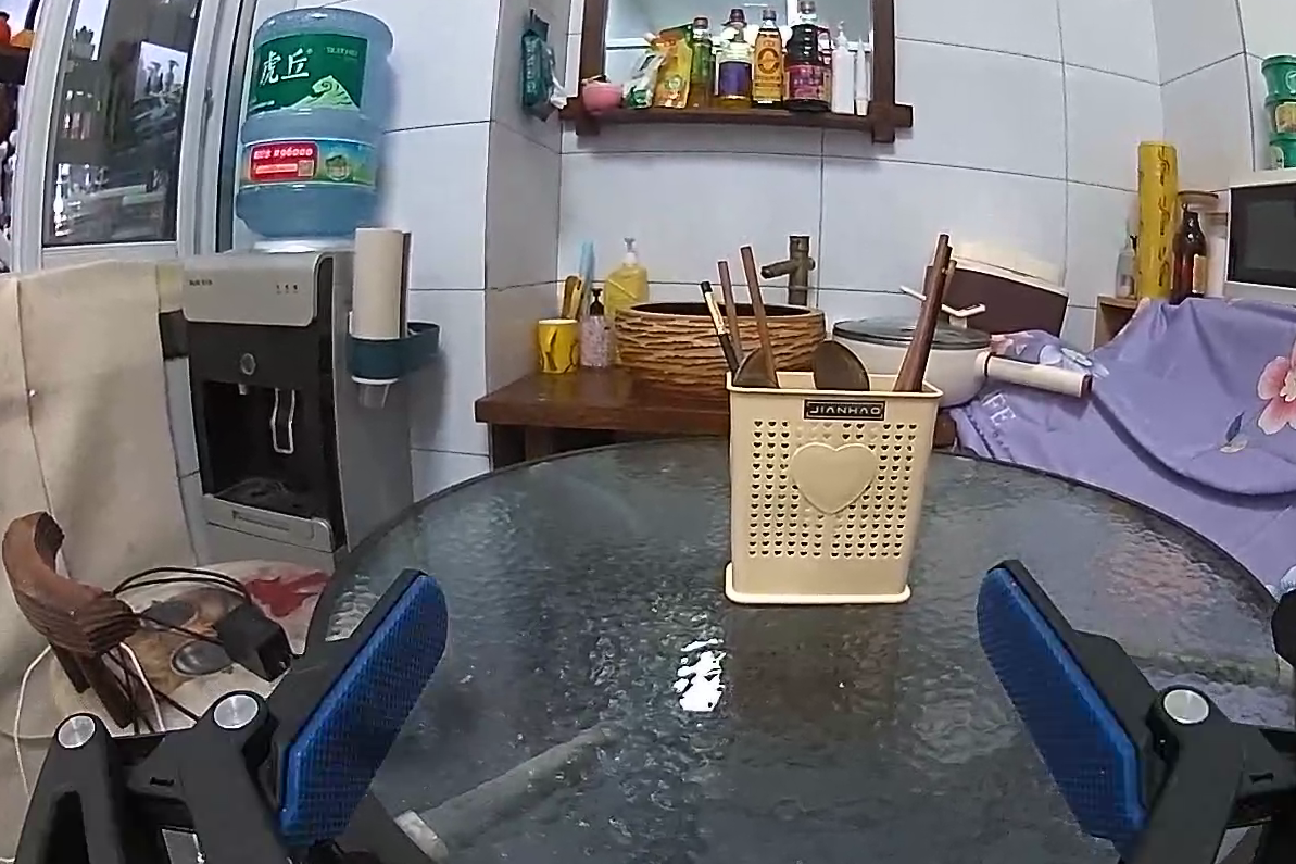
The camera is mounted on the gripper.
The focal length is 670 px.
Input: I'm wondering how far the cream perforated utensil holder at x=826, y=468 is from the woven basket at x=669, y=346. (in inches)
Output: Around 26.7 inches.
Input: How wide must the gripper open to fit around the cream perforated utensil holder at x=826, y=468, in inches?
Output: Around 5.2 inches.
